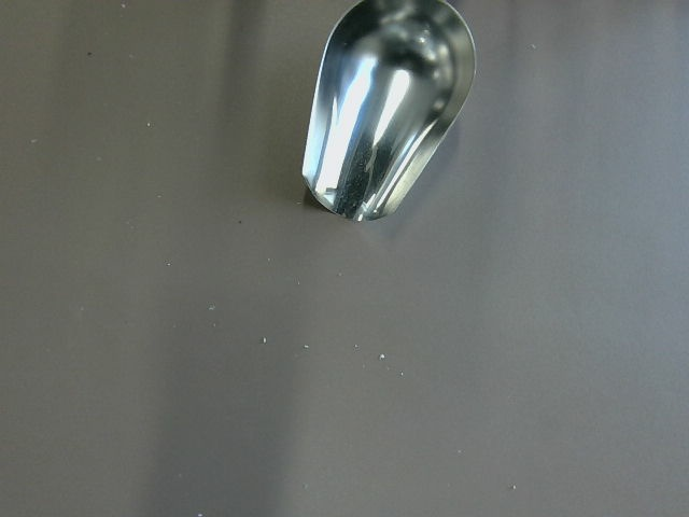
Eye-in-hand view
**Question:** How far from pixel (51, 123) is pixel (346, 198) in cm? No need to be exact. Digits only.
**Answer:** 22

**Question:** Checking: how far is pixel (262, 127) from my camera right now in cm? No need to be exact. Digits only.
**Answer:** 35

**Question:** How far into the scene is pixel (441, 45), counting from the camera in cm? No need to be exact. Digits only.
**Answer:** 32

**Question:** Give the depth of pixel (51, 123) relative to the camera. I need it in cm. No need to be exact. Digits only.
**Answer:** 36

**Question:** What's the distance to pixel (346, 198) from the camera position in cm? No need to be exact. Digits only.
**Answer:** 34

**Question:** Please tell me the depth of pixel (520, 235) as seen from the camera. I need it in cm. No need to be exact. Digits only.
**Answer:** 34

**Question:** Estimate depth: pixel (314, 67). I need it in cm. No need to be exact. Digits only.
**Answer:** 36

